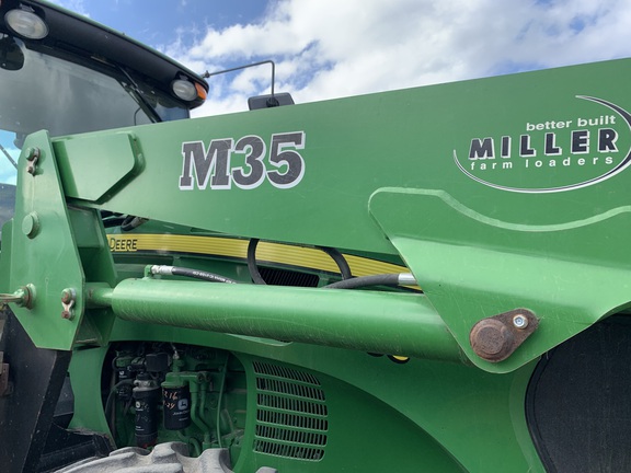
What's the depth to the green hydraulic cylinder barrel?
1) 3.5 ft
2) 6.8 ft
=> 2)
need width of the radiator grille @ (289, 413)
1) 0.9 ft
2) 1.4 ft
=> 1)
Is the green hydraulic cylinder barrel more than 0.34 ft wide, edge to edge?
1) Yes
2) No
=> 1)
